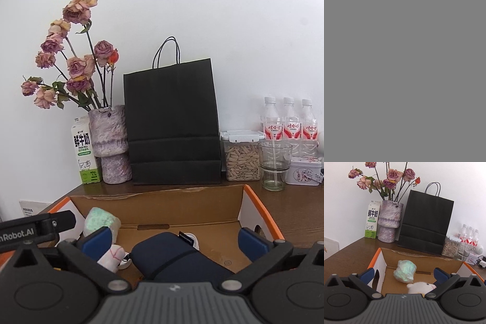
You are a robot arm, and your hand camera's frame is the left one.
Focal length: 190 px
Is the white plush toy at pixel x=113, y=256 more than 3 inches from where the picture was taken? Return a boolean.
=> true
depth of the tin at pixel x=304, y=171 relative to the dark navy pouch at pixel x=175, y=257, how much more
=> around 8.3 inches
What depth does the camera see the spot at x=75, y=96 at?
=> around 23.7 inches
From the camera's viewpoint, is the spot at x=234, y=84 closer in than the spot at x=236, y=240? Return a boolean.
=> false
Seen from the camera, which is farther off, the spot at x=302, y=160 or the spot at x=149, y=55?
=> the spot at x=149, y=55
